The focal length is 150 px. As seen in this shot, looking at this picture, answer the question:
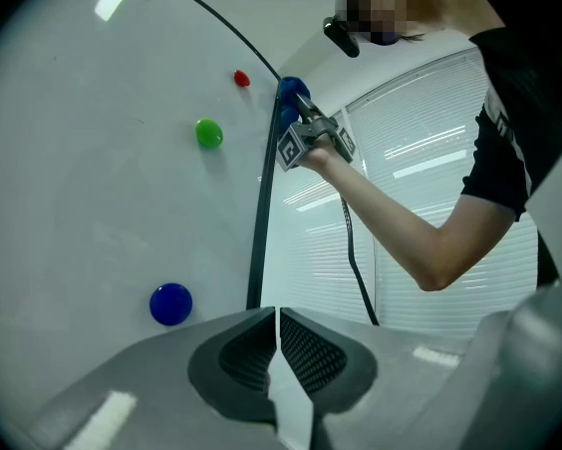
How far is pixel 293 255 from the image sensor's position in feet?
2.848

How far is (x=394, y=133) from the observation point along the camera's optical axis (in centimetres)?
56.8

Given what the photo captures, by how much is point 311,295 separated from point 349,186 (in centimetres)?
63.2

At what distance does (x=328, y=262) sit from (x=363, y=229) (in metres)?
0.220

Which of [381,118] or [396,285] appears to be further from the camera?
[381,118]

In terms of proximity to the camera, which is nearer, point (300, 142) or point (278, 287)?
point (300, 142)

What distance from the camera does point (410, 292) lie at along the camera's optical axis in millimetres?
396

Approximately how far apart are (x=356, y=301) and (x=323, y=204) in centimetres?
50.0

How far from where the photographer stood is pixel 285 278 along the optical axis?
0.871 metres

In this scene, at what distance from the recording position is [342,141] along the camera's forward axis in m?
0.239

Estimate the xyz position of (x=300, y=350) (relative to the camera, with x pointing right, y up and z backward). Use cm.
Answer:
(1.2, -7.6, -7.4)

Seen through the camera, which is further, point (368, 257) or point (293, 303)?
point (293, 303)

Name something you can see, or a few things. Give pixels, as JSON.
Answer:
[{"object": "cloth", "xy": [289, 88]}]

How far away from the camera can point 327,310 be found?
619mm

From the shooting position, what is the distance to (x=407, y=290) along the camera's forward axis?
15.94 inches

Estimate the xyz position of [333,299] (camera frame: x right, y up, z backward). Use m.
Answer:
(0.236, -0.334, -0.613)

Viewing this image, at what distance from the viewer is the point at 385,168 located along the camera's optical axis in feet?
1.902

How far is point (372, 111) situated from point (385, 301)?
3.148 ft
